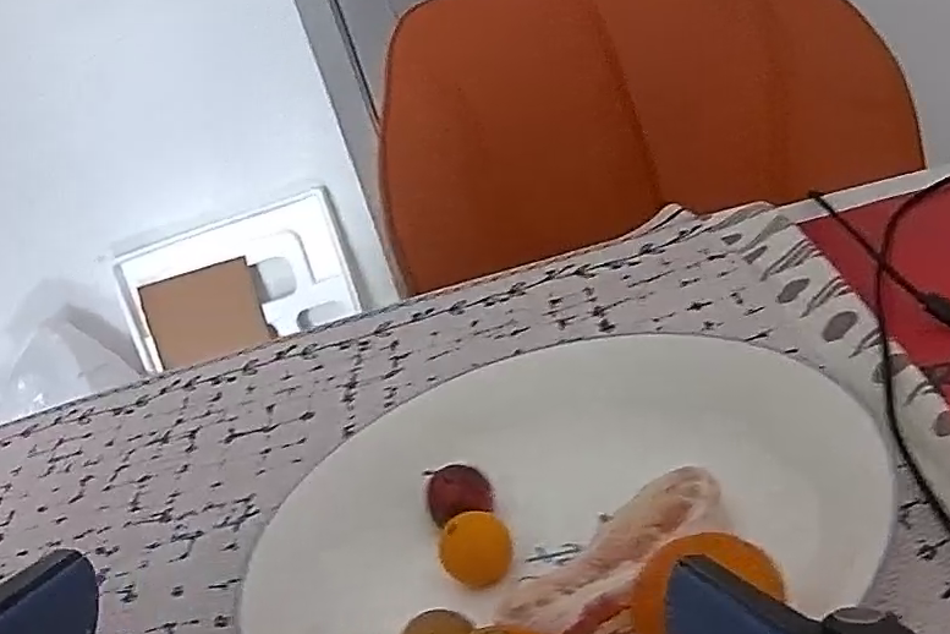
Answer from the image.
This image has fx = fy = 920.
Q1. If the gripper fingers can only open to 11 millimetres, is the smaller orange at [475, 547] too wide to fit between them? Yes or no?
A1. yes

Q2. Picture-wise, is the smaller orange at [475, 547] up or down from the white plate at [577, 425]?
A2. down

